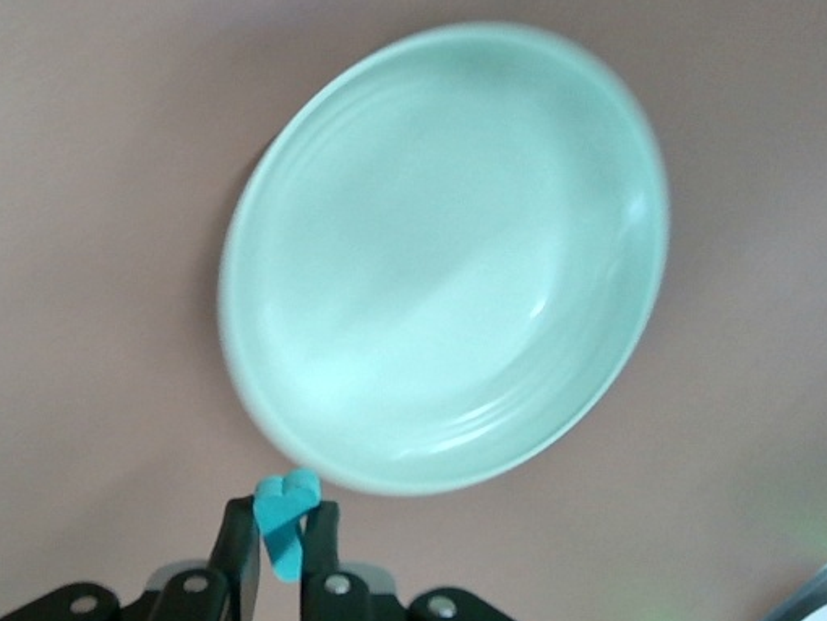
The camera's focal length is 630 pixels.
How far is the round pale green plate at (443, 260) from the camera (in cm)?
25.2
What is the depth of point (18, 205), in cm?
22.8
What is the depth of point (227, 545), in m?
0.14
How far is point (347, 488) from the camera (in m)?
0.31
